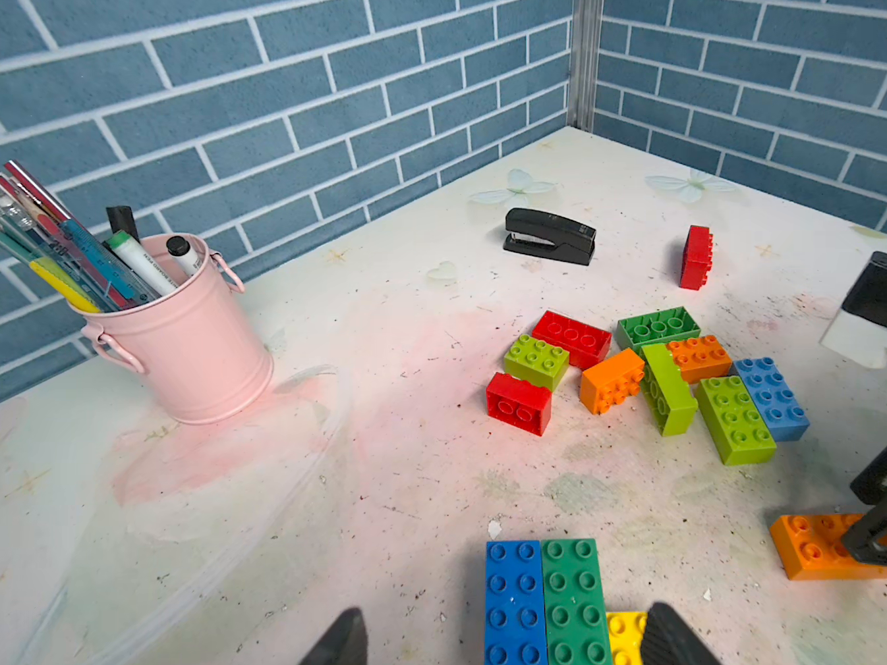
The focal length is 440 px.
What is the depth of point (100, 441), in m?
0.371
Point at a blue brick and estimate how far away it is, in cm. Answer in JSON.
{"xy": [108, 6], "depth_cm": 35.5}
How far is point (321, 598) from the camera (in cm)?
28.3
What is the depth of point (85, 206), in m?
0.404
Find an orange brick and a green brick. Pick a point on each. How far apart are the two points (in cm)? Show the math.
Orange brick: at (816, 557), depth ~ 26.3 cm
Green brick: at (578, 645), depth ~ 22.4 cm
Gap across the image ~ 15.0 cm
Depth gap = 26.3 - 22.4 = 3.9 cm
Straight-line distance = sqrt(gap across the image**2 + depth gap**2) = sqrt(15.0**2 + 3.9**2) = 15.5 cm
